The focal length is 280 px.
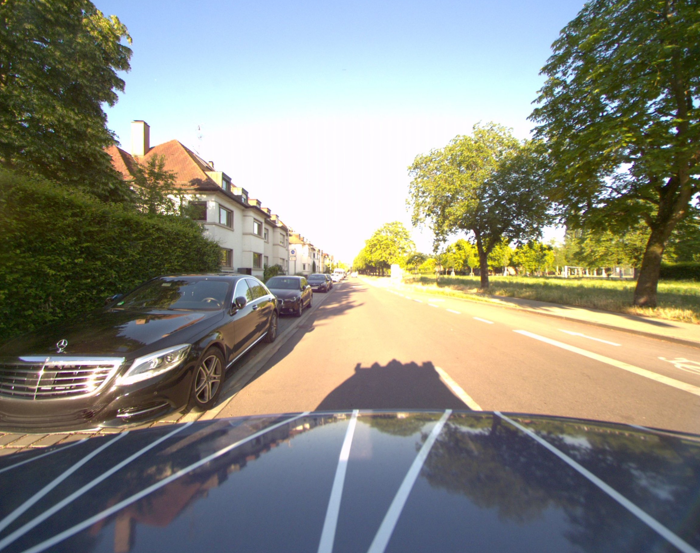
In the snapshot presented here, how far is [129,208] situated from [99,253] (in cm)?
342

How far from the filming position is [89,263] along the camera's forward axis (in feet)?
20.7

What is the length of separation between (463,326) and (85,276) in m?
9.41

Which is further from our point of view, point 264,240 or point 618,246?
point 618,246

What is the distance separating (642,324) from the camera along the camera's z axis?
23.2 ft

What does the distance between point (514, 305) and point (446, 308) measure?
8.88 ft

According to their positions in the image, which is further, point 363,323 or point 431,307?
point 431,307

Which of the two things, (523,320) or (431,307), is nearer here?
(523,320)

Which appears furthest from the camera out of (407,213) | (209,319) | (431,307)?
(407,213)

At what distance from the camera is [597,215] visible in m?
8.47

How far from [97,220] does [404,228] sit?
54151mm

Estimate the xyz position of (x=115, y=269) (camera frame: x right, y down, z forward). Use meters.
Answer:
(-5.81, -0.17, 6.98)

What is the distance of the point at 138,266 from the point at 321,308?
7.00m

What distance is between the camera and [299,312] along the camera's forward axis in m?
9.61

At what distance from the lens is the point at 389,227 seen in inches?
2342

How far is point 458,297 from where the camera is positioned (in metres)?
14.5

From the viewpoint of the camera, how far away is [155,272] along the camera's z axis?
837 centimetres

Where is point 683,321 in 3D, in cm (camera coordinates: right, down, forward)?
(871, 118, 698)

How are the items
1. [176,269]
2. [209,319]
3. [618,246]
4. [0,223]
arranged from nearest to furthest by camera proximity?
1. [209,319]
2. [0,223]
3. [176,269]
4. [618,246]

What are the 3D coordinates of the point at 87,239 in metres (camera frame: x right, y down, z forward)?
(-5.79, -0.82, 6.22)

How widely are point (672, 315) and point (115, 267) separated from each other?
14938mm

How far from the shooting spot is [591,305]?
391 inches

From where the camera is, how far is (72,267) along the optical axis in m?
5.82
